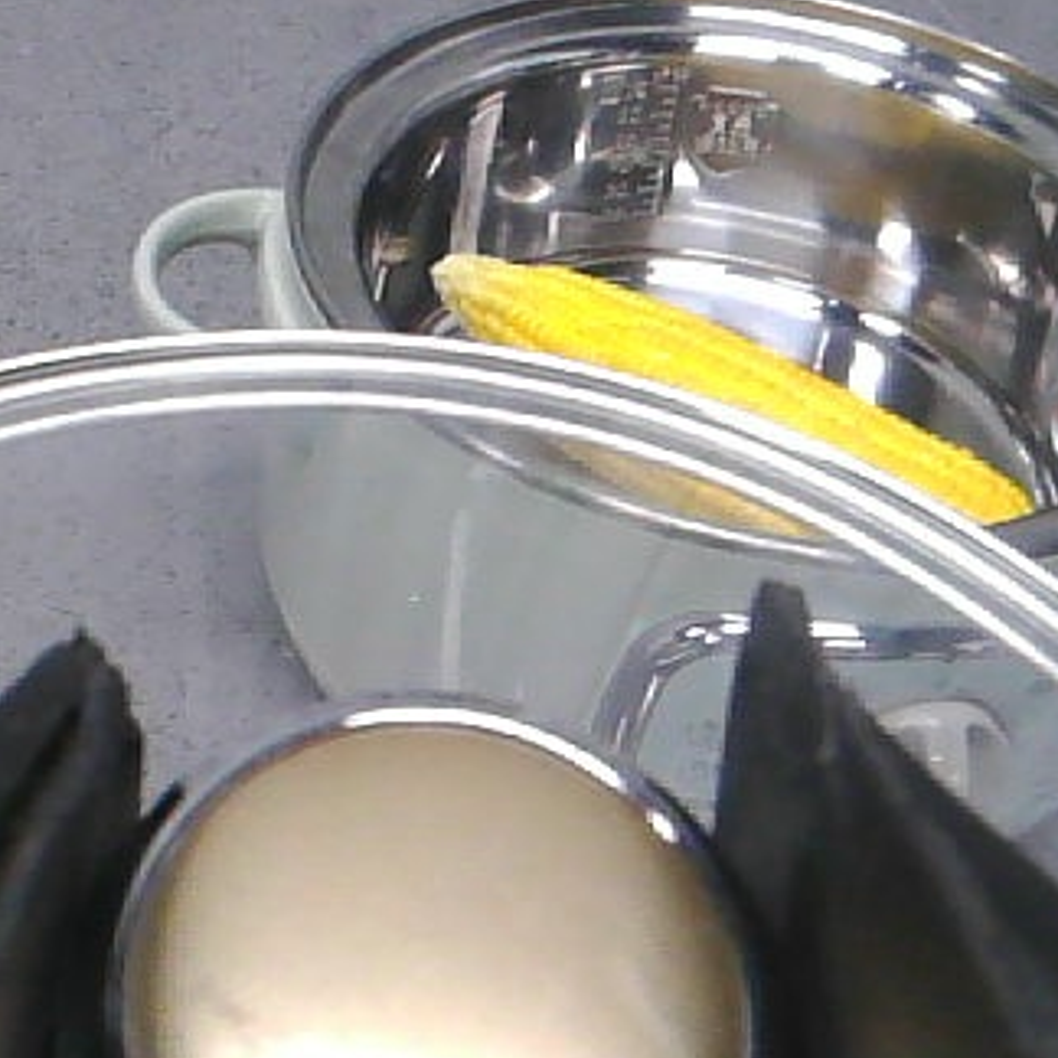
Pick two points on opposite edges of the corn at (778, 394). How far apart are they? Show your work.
Physical size ≈ 16.4 cm
Opposite edges: (436, 270), (1013, 480)
Size in the image = √((1013 - 436)² + (480 - 270)²) = 614 px
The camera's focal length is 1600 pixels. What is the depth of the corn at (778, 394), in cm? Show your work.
Depth = focal length × physical size / size in the image = 1600 × 16.4 / 614 = 42.7 cm
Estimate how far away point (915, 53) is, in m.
0.461
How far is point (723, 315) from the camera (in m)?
0.488
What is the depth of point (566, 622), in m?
0.294
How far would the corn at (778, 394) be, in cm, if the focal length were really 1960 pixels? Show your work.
Depth = focal length × physical size / size in the image = 1960 × 16.4 / 614 = 52.4 cm
